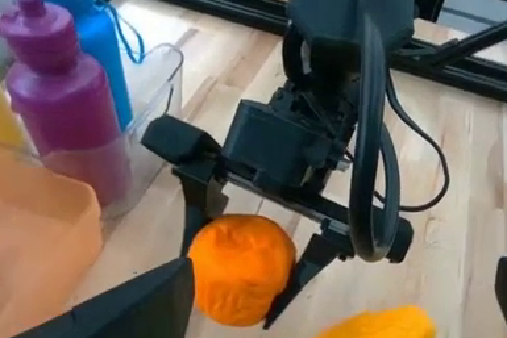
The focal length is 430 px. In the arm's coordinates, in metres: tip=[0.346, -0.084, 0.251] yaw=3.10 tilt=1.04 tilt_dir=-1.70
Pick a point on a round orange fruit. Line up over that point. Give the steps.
Round orange fruit: at (237, 268)
Where the gripper would land: below the image
Error right in the image: about -0.034 m
Error up in the image: about 0.078 m
Image right, in the arm's axes = (cos(yaw), sin(yaw)) = (cos(3.10), sin(3.10)) = (-0.999, 0.042)
Image up, in the arm's axes = (-sin(yaw), cos(yaw)) = (-0.042, -0.999)
Move = error right * image right + error up * image up = -0.034 * (-0.999, 0.042) + 0.078 * (-0.042, -0.999) = (0.031, -0.079) m
New position = tip + move = (0.346, -0.084) + (0.031, -0.079) = (0.377, -0.163) m
Length of the move = sqrt(0.031^2 + (-0.079)^2) = 0.085 m
Lined up before the move (within 0.02 m)? 0.085 >= 0.02, so no
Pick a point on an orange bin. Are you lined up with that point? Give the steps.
Orange bin: at (8, 221)
Where the gripper would land: below the image
Error right in the image: about -0.258 m
Error up in the image: about 0.179 m
Image right, in the arm's axes = (cos(yaw), sin(yaw)) = (cos(3.10), sin(3.10)) = (-0.999, 0.042)
Image up, in the arm's axes = (-sin(yaw), cos(yaw)) = (-0.042, -0.999)
Move = error right * image right + error up * image up = -0.258 * (-0.999, 0.042) + 0.179 * (-0.042, -0.999) = (0.250, -0.190) m
New position = tip + move = (0.346, -0.084) + (0.250, -0.190) = (0.596, -0.274) m
Length of the move = sqrt(0.250^2 + (-0.190)^2) = 0.314 m
Lined up (within 0.02 m)? 0.314 >= 0.02, so no
